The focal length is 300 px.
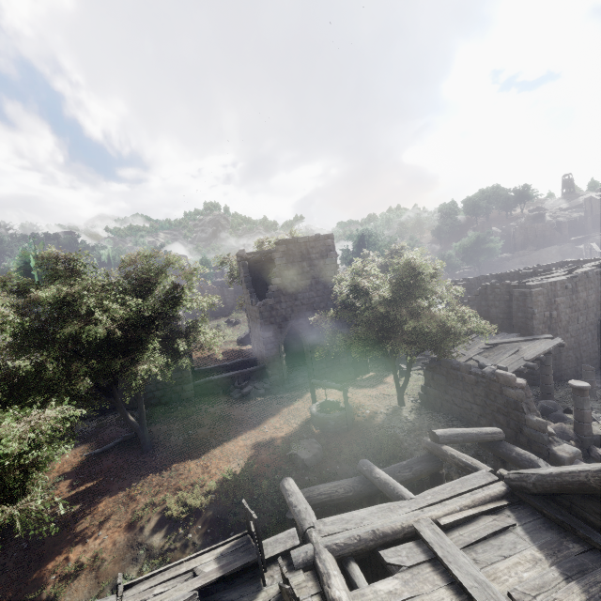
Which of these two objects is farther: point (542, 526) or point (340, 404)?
point (340, 404)

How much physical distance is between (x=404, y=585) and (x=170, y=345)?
1156cm

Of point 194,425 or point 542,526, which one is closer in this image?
point 542,526

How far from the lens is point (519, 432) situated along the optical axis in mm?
10617

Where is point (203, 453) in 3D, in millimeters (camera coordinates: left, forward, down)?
(3907, 12078, 6133)

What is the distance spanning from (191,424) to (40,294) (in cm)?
889

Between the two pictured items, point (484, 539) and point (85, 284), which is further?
point (85, 284)

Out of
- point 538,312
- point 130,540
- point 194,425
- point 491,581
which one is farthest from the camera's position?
point 538,312

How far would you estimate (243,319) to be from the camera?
48.8 meters

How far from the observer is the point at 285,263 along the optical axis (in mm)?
19719

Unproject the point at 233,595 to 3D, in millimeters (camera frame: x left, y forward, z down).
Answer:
(1099, 4918, 4833)

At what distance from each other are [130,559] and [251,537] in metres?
5.45

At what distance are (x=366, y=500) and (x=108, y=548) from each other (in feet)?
25.2

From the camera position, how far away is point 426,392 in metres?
15.0

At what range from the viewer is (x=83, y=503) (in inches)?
409

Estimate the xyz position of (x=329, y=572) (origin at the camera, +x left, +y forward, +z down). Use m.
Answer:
(-0.47, 4.95, 4.48)

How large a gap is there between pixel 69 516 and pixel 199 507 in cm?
451

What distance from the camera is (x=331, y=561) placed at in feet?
17.1

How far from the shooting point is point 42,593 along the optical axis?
25.7 feet

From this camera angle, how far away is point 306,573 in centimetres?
516

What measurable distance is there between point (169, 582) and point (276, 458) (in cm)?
696

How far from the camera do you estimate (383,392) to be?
59.1 feet

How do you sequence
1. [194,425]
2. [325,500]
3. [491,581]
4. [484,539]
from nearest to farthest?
[491,581]
[484,539]
[325,500]
[194,425]
